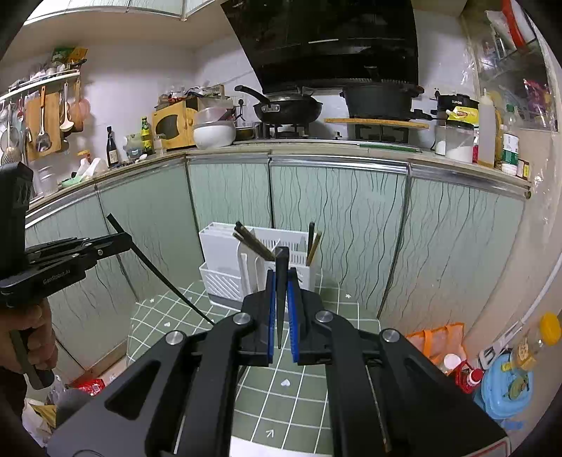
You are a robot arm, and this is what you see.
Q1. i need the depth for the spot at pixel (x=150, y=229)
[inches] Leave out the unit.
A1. 32.1

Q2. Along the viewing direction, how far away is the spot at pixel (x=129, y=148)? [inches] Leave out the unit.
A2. 41.2

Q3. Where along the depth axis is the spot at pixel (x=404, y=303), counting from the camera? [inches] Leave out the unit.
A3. 25.1

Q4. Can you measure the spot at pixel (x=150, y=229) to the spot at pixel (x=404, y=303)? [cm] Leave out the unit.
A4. 104.7

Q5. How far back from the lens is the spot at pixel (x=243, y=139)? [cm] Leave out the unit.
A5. 97.1

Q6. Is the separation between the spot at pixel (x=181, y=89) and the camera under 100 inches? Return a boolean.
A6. True

